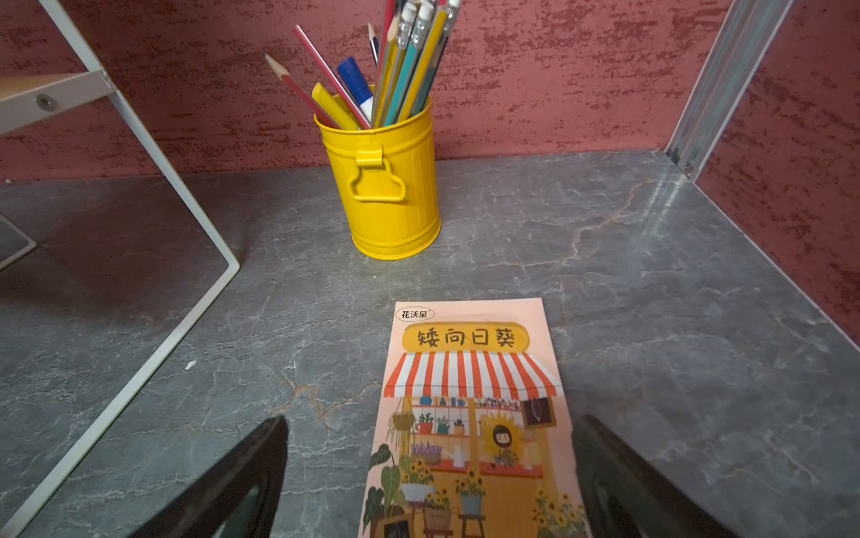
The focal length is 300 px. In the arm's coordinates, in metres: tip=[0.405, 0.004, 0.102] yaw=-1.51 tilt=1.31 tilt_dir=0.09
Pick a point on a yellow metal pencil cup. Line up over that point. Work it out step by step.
Yellow metal pencil cup: at (383, 161)
Going straight down, the gripper lands at: (444, 508)
Gap right in the picture ≈ -0.029 m
Gap up in the picture ≈ 0.164 m
Picture right, in the arm's axes = (cos(yaw), sin(yaw)) = (cos(-1.51), sin(-1.51)) = (0.061, -0.998)
Picture up, in the arm's axes = (-sin(yaw), cos(yaw)) = (0.998, 0.061)
Move = gap right · picture right + gap up · picture up = -0.029 · (0.061, -0.998) + 0.164 · (0.998, 0.061) = (0.162, 0.039) m
Goal = tip + move = (0.405, 0.004) + (0.162, 0.039) = (0.567, 0.043) m
Length of the move = √(0.162² + 0.039²) = 0.167 m
Already lined up (within 0.02 m)? 0.167 ≥ 0.02, so no
